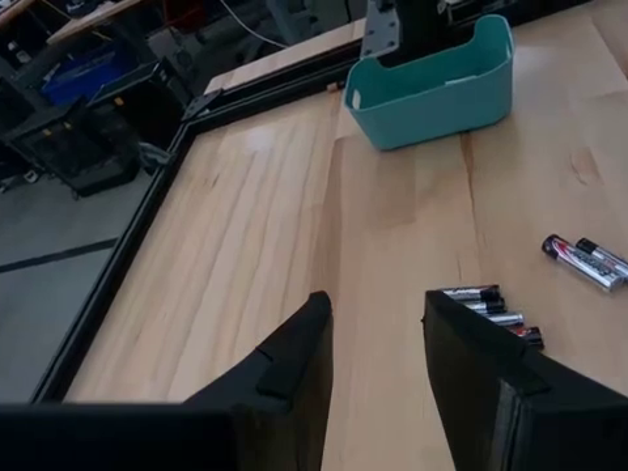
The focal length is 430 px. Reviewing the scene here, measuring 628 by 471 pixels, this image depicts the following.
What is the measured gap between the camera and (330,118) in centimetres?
51.9

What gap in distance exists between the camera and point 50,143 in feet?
8.79

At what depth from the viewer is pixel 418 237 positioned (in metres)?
0.34

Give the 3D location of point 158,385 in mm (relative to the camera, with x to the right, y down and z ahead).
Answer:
(-132, 128, 365)

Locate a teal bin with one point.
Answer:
[433, 81]

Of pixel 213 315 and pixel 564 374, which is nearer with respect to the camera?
pixel 564 374

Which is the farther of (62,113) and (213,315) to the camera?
(62,113)

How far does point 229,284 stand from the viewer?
0.41 metres

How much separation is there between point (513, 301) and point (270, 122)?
414mm

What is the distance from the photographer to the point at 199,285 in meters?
0.43

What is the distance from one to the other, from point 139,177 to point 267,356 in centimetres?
292.8

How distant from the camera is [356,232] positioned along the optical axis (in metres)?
0.38

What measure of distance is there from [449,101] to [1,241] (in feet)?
11.80

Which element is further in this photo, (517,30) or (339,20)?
(339,20)

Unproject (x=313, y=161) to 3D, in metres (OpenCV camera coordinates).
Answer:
(-0.001, -0.083, 0.477)

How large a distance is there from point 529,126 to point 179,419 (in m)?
0.40

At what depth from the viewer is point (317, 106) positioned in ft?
1.81

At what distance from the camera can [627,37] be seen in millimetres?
380
